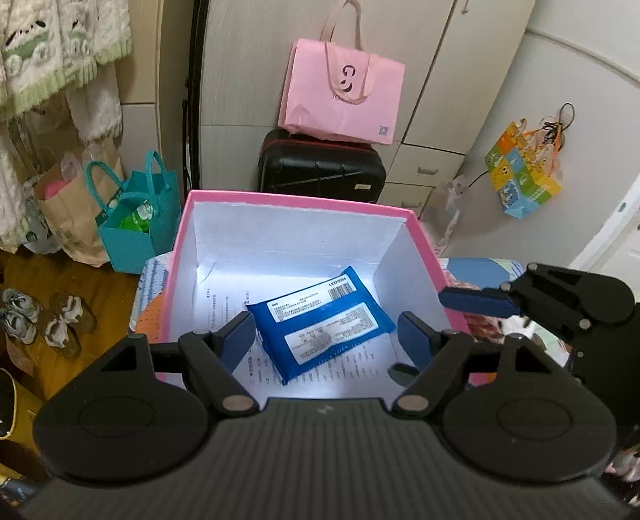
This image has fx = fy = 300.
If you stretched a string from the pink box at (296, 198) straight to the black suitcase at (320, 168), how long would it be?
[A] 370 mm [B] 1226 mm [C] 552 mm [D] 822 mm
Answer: C
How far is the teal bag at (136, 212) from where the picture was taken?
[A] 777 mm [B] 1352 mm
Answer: A
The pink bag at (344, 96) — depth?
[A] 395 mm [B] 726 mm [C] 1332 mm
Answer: B
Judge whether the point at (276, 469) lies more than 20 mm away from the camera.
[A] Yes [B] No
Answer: A
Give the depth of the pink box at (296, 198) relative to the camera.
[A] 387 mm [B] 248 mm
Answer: B
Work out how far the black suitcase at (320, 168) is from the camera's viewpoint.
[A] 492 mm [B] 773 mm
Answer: B
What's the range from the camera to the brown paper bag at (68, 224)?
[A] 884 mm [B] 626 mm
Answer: B
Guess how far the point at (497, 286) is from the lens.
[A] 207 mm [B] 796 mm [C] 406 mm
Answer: C
